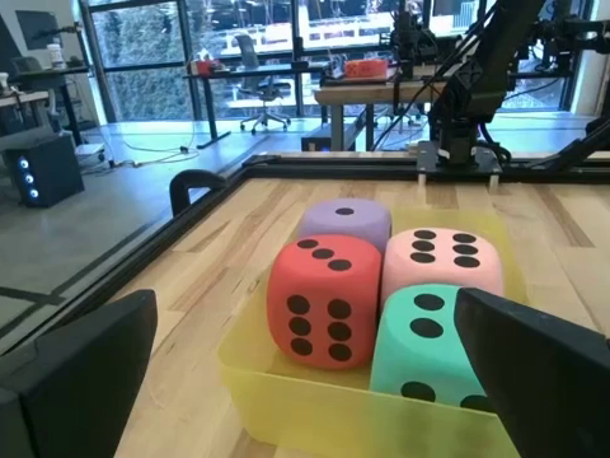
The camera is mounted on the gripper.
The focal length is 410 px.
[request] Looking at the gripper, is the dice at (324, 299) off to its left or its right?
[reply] Right, that's it.
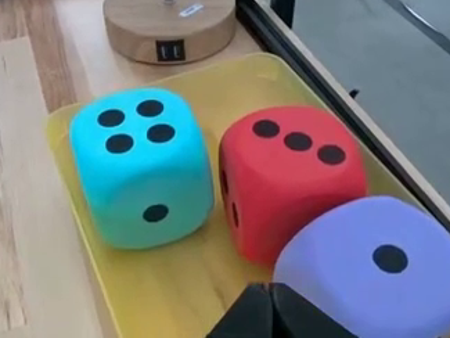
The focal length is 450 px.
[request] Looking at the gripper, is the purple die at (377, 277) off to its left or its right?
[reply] Right, that's it.
